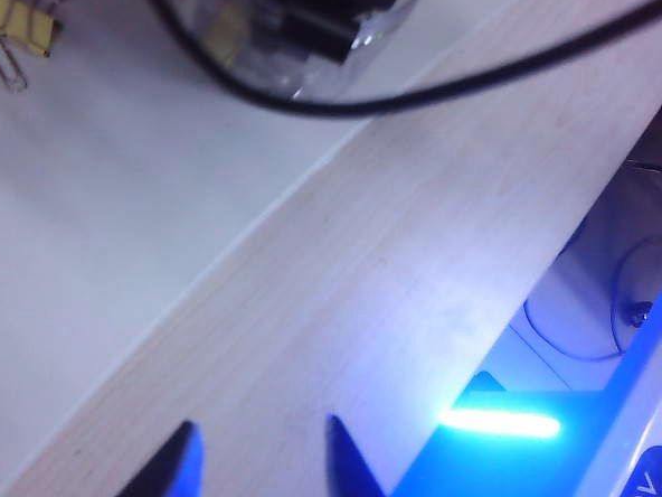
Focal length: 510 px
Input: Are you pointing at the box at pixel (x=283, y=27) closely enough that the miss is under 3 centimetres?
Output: no
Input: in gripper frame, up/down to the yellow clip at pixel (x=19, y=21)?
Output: 5.3 centimetres up
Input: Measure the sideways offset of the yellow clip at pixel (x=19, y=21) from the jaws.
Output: 11.0 centimetres left
